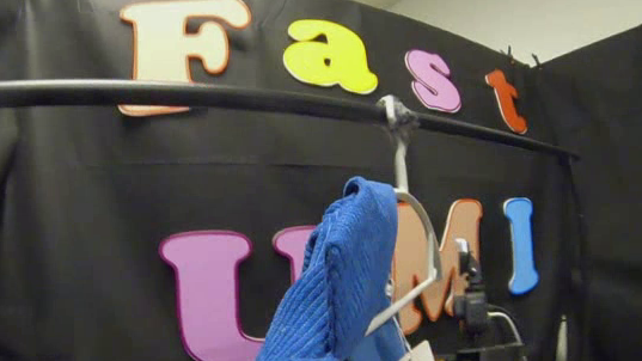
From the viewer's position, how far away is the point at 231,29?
0.710 metres

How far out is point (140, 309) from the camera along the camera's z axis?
1.617ft

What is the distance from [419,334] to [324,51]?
2.278 ft

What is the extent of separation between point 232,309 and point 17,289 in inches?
13.37

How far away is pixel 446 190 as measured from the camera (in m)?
0.819

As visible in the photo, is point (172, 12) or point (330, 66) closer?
point (172, 12)

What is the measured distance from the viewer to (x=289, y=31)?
779mm

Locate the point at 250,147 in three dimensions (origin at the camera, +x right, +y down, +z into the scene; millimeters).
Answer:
(-119, -65, 640)

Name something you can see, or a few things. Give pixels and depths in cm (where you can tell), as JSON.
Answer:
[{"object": "black rail", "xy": [200, 97], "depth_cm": 21.9}, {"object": "white hanger", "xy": [402, 160]}, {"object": "blue ribbed garment", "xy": [325, 307]}]

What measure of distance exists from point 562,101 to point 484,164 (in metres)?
0.670

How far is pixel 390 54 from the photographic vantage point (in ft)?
3.007

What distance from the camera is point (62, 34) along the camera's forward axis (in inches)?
22.03

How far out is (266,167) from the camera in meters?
0.642

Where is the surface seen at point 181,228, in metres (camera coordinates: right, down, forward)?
(-0.215, 0.084, 0.556)

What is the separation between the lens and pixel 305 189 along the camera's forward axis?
66.4 centimetres

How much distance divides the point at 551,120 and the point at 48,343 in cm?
161.8

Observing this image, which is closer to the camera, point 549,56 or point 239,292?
point 239,292

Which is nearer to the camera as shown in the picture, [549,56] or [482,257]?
[482,257]
